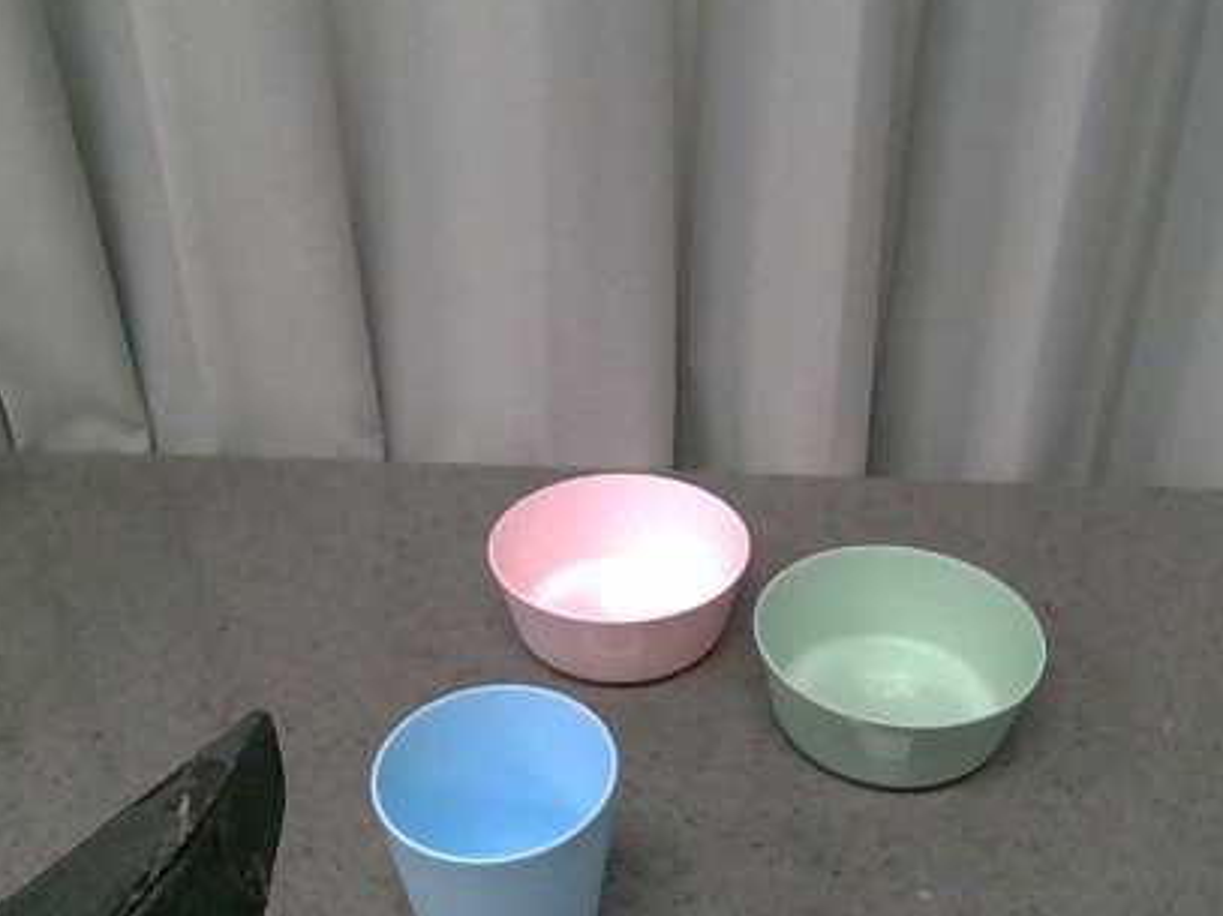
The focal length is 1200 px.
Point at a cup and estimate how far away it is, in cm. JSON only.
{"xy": [491, 785], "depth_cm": 41.8}
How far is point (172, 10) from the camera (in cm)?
55.7
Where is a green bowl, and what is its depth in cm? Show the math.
Location: (905, 656)
Edges: (767, 668), (1041, 668)
Apparent size = 1041 - 767 = 274 px
Actual size ≈ 11.3 cm
Depth = focal length * actual size / apparent size = 1200 * 11.3 / 274 = 49.5 cm
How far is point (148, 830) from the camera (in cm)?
8.2
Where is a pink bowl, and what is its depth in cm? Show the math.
Location: (620, 566)
Edges: (497, 578), (737, 578)
Apparent size = 737 - 497 = 240 px
Actual size ≈ 11.2 cm
Depth = focal length * actual size / apparent size = 1200 * 11.2 / 240 = 56.0 cm
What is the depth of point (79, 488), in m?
0.688
